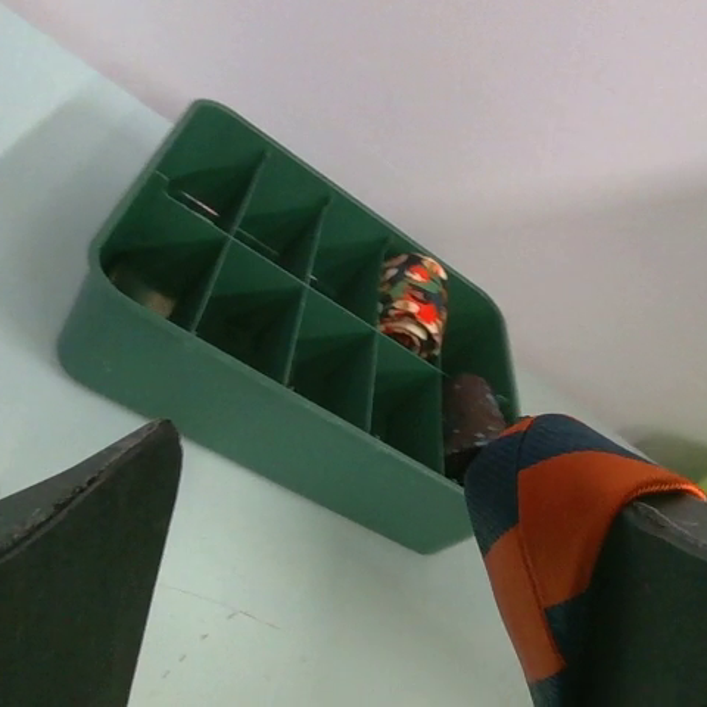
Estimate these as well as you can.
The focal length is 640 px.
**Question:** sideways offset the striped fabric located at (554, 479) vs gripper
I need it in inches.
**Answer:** Right by 1.5 in.

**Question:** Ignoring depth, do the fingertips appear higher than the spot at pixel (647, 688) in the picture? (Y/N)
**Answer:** Y.

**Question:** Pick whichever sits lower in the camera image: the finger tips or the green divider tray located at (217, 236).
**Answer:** The finger tips.

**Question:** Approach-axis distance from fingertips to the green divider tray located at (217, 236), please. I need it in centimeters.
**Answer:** 23.2 cm.

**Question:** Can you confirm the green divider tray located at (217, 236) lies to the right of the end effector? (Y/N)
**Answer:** N.

